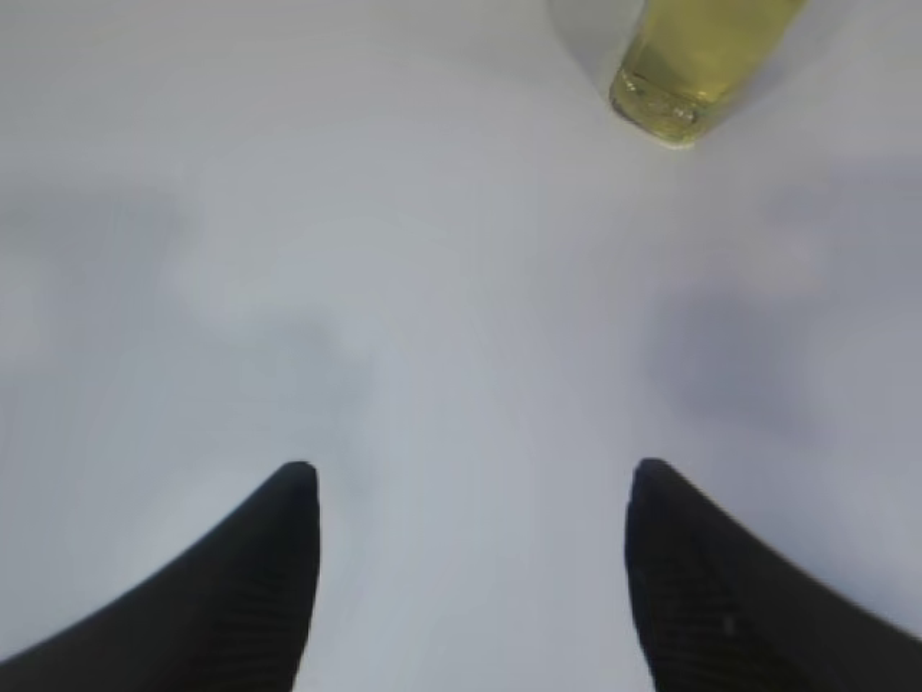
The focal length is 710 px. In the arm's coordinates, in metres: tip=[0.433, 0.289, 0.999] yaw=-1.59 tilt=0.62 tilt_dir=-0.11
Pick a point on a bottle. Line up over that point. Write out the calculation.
Bottle: at (693, 54)
Where the gripper would land: (433, 504)
Offset right in the image ≈ 0.115 m
Offset up in the image ≈ 0.206 m
Image right, in the arm's axes = (cos(yaw), sin(yaw)) = (cos(-1.59), sin(-1.59)) = (-0.019, -1.000)
Image up, in the arm's axes = (-sin(yaw), cos(yaw)) = (1.000, -0.019)
Move = offset right × image right + offset up × image up = 0.115 × (-0.019, -1.000) + 0.206 × (1.000, -0.019) = (0.204, -0.119) m
Goal = tip + move = (0.433, 0.289) + (0.204, -0.119) = (0.637, 0.170) m
Distance to move = √(0.204² + (-0.119)²) = 0.236 m
Lined up to begin with (within 0.02 m)? 0.236 ≥ 0.02, so no
